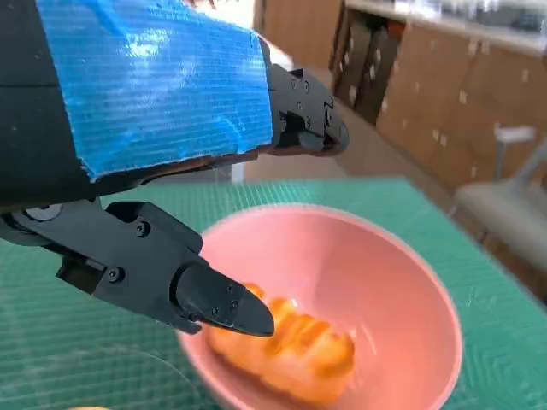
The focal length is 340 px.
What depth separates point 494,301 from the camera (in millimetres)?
369

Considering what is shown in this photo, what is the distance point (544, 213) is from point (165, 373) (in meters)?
1.285

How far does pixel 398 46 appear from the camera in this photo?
7.101ft

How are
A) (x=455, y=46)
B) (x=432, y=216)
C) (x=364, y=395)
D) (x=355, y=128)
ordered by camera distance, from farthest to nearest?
(x=355, y=128) > (x=455, y=46) > (x=432, y=216) > (x=364, y=395)

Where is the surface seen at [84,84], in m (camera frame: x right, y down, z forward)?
(-0.030, -0.020, 0.053)

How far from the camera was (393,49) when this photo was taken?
7.454ft

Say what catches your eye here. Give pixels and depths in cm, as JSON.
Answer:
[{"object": "others", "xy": [302, 357], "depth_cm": 21.4}]

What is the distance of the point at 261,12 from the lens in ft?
10.006

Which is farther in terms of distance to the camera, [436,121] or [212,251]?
[436,121]

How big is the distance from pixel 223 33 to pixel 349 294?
271 millimetres

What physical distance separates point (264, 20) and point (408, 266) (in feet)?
10.976

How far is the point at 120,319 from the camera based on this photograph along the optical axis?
300mm

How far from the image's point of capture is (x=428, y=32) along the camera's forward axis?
1888mm

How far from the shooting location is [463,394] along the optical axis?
0.911ft

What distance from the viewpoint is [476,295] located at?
0.375 m

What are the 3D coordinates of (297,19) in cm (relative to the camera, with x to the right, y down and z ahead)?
(22.2, -170.5, 301.8)

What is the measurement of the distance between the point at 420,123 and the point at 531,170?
78.0 cm

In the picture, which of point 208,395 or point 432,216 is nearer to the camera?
point 208,395
